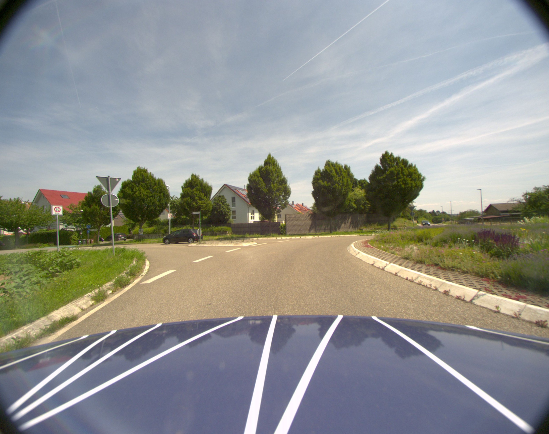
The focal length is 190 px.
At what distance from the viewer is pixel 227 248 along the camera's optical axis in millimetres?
13588

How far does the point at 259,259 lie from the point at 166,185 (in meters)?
26.5

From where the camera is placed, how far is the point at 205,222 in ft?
104

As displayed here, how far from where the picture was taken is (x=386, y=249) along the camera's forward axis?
28.6 ft

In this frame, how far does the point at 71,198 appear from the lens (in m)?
42.9

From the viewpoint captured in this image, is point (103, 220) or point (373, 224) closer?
point (103, 220)

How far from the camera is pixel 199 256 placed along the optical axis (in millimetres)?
10429

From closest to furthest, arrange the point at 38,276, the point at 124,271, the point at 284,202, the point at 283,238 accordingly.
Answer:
the point at 124,271 < the point at 38,276 < the point at 283,238 < the point at 284,202

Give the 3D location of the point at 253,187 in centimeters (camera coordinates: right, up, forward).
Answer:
(-238, 350, 2106)

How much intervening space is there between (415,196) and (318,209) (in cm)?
1231

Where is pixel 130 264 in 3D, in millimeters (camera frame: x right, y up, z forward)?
(-5091, -1606, 6781)

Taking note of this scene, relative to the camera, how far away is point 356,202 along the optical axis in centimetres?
3266

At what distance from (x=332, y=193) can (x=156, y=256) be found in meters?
18.3

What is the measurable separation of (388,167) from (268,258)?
2456cm

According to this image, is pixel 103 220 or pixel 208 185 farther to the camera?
pixel 103 220

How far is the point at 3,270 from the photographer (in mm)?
10677

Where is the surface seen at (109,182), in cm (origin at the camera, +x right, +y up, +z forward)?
(-742, 161, 861)

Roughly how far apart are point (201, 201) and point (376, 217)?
97.4 feet

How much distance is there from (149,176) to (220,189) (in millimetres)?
15989

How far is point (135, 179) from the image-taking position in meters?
24.3

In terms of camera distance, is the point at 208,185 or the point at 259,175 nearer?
the point at 259,175

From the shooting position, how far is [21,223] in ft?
95.2

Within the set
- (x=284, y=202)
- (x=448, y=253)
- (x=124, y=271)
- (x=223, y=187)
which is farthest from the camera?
(x=223, y=187)
